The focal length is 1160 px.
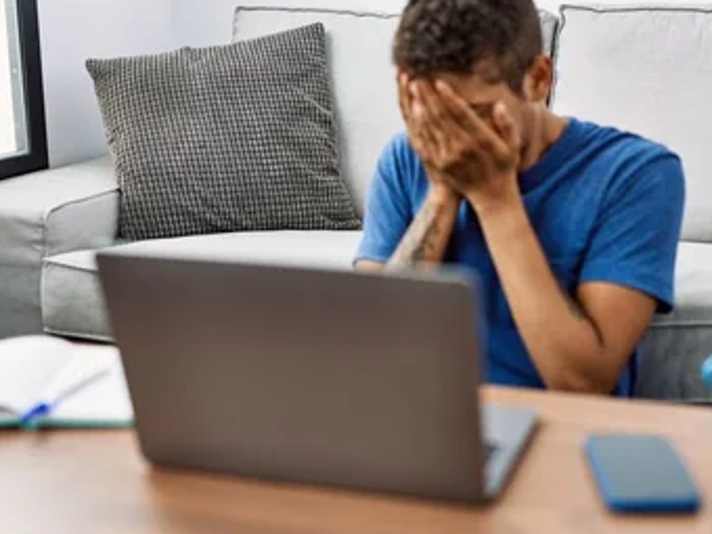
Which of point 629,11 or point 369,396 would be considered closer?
point 369,396

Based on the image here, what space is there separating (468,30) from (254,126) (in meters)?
1.30

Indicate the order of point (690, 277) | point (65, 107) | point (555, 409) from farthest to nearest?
point (65, 107) → point (690, 277) → point (555, 409)

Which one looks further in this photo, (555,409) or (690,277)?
(690,277)

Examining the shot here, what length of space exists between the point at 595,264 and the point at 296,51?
1373 millimetres

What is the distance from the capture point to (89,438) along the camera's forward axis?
3.43ft

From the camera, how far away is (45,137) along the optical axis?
2.76m

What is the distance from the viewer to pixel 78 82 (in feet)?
9.36

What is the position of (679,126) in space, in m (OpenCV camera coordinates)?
(0.63, -0.27, 2.21)

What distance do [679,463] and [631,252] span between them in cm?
42

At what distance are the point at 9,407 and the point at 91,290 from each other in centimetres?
101

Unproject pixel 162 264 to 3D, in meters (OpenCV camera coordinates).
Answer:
(-0.14, 0.00, 0.87)

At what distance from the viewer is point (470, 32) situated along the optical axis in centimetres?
117

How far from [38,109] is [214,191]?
618 millimetres

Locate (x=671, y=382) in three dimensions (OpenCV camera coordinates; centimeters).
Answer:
(50, 18, 179)

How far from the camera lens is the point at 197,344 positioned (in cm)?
89

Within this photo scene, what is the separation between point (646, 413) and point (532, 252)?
10.7 inches

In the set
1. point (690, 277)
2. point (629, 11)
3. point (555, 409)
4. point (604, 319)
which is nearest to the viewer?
point (555, 409)

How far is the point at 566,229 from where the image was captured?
4.41ft

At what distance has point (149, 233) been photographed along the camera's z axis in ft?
7.80

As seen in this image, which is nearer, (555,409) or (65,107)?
(555,409)

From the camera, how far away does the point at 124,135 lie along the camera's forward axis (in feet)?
7.93

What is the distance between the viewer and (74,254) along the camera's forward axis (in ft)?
7.08
